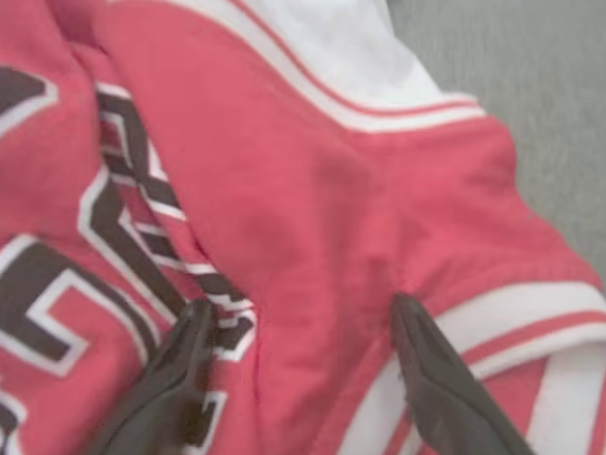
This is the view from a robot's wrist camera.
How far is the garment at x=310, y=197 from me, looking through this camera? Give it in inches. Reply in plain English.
The garment at x=310, y=197 appears at a camera distance of 4 inches.
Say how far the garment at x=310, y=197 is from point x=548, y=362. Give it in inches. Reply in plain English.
Between the garment at x=310, y=197 and point x=548, y=362, the distance is 3 inches.
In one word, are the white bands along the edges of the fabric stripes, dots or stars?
Stripes
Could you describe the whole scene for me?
A rumpled red garment with white trim and dark, white-outlined lettering fills most of the view. Two dark gripper fingers reach in from the bottom, over the fabric. A plain grey surface shows at the upper right, and the picture is a little blurry.
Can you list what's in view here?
A red and white piece of clothing with dark lettering, a plain grey surface, and two dark gripper fingers.
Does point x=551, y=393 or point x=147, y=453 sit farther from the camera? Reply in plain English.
Of point x=551, y=393 and point x=147, y=453, the one sitting further away is point x=551, y=393.
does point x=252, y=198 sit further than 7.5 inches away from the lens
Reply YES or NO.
NO.
